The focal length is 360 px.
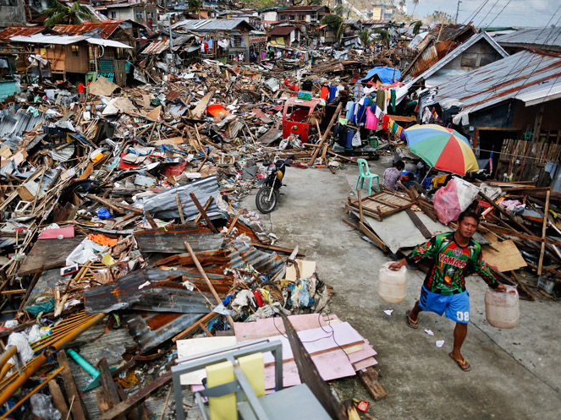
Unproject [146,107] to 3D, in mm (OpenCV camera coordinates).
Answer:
(-5700, -4362, 15261)

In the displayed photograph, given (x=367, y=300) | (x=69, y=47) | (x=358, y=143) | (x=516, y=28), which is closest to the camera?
(x=367, y=300)

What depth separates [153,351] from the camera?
4.49m

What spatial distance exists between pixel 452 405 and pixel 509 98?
343 inches

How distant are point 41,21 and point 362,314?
37.2m

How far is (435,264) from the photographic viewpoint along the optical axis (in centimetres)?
434

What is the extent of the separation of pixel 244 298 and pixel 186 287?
833 millimetres

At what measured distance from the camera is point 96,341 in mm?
4405

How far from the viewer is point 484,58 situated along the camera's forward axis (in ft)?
58.7

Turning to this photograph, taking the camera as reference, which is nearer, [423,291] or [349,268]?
[423,291]

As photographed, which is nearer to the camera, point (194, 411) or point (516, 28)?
point (194, 411)

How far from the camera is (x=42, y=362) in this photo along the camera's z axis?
391 centimetres

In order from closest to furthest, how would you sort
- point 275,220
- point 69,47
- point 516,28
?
point 275,220, point 69,47, point 516,28

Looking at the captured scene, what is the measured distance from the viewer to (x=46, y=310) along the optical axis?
4880mm

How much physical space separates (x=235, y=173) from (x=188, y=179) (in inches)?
71.0

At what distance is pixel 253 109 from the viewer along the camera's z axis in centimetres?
1875

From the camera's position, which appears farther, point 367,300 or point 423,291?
point 367,300

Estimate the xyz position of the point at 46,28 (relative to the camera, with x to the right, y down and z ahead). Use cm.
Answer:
(-1456, -1134, 2214)

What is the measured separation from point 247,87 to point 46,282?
1956 centimetres

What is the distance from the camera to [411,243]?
6.92 metres

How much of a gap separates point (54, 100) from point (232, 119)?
28.2ft

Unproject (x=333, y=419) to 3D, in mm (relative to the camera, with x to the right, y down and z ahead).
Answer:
(304, 1199, 2081)

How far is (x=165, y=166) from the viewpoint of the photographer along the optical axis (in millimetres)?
10588
